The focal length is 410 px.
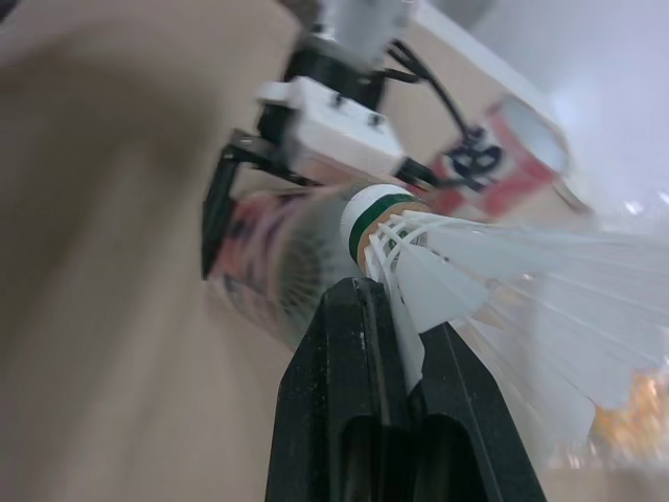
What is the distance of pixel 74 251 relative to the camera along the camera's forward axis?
210mm

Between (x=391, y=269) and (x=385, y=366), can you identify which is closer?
(x=385, y=366)

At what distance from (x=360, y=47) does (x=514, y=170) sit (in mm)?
134

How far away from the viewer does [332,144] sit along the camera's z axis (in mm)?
160

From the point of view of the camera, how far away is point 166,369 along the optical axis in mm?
209

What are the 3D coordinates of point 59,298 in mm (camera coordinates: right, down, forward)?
(-135, 23, 197)

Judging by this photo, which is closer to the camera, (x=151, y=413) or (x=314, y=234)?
(x=314, y=234)

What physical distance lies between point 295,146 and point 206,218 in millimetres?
64

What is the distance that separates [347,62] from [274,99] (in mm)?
46

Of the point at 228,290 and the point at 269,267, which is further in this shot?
the point at 228,290

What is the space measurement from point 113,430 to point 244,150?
0.14 meters

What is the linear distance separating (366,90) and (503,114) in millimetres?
112

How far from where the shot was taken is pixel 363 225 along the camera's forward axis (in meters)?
0.10

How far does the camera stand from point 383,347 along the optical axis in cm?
6.6

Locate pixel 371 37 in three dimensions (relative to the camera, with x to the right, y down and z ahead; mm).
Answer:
(19, -112, 214)

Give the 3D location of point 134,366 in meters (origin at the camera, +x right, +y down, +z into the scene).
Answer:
(-0.100, 0.058, 0.201)

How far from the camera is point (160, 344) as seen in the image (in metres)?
0.21

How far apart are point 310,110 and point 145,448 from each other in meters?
0.17

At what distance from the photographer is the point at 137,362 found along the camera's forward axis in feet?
0.67

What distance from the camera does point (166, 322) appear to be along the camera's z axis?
0.720 ft

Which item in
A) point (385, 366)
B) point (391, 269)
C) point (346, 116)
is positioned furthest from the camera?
point (346, 116)

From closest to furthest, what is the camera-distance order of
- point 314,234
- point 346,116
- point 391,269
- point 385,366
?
point 385,366 → point 391,269 → point 314,234 → point 346,116

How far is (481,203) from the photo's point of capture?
29.5 centimetres
